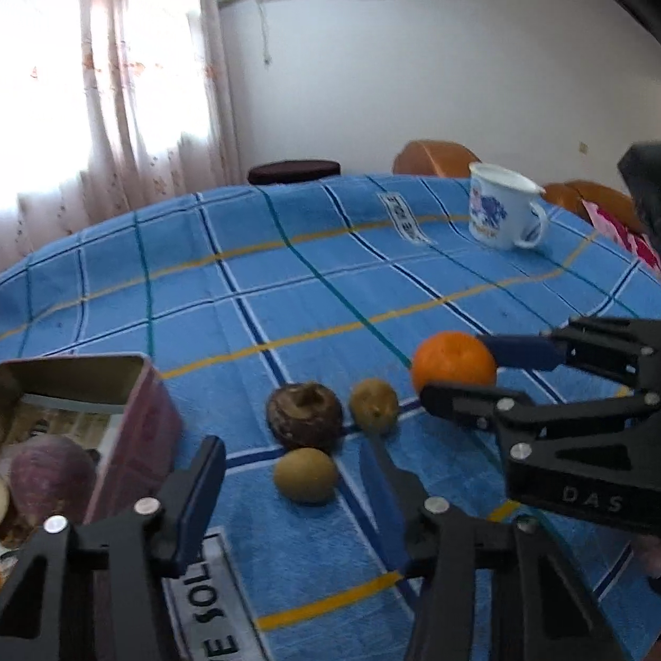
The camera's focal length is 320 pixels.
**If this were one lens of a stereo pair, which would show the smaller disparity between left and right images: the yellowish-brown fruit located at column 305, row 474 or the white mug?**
the white mug

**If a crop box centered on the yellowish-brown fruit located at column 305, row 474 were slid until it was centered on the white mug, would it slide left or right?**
right

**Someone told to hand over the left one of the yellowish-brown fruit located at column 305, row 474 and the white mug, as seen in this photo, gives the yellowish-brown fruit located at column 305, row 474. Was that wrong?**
no

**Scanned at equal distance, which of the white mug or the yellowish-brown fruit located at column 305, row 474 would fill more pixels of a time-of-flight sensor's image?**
the white mug

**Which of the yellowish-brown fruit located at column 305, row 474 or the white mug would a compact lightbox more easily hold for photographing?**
the yellowish-brown fruit

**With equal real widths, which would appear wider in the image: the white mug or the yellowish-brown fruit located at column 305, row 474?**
the yellowish-brown fruit

